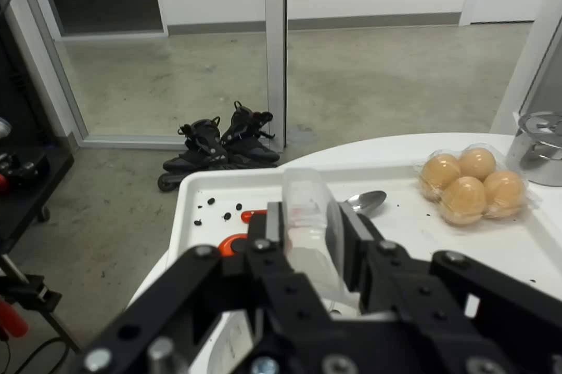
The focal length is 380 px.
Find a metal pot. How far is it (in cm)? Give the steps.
Pixel: (538, 151)
Opposite edges: (536, 112), (536, 182)
Apparent span = 182 - 112 = 70 px
Physical span ≈ 10.0 cm
Distance = focal length · physical span / apparent span = 380 · 10.0 / 70 = 54.3 cm
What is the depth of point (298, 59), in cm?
274.6
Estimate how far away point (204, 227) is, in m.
0.523
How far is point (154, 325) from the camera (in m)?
0.092
